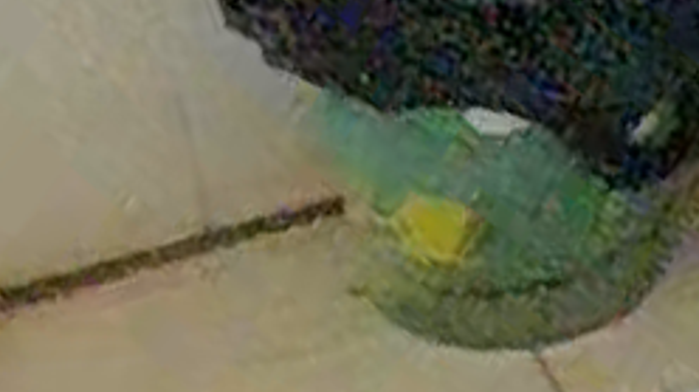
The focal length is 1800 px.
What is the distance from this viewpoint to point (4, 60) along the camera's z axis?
3.550 ft

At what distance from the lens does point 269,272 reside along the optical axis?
106.6 cm

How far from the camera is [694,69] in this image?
1002mm

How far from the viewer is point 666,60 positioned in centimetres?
100.2

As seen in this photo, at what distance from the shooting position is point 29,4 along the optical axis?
1.059 m

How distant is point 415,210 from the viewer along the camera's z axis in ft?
3.284

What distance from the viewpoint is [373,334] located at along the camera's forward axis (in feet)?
3.312
